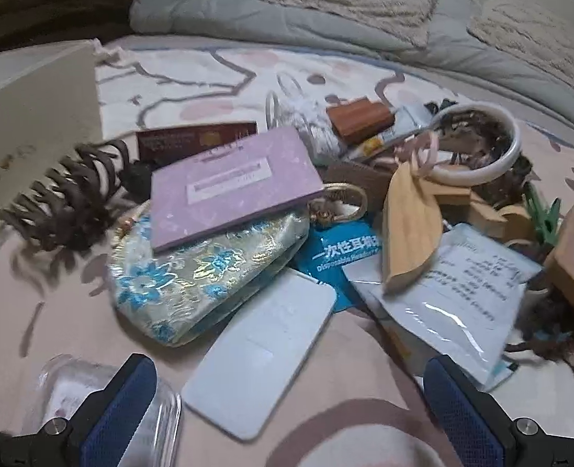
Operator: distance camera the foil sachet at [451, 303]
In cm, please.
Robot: 13.3 cm.
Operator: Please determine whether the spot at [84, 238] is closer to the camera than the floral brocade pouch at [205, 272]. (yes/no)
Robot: No.
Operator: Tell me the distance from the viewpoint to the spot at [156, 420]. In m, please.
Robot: 0.112 m.
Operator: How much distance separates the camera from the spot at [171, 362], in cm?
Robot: 13.3 cm.
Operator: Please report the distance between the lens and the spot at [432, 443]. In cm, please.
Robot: 10.8 cm.
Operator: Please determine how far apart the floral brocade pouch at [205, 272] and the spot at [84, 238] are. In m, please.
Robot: 0.108 m.
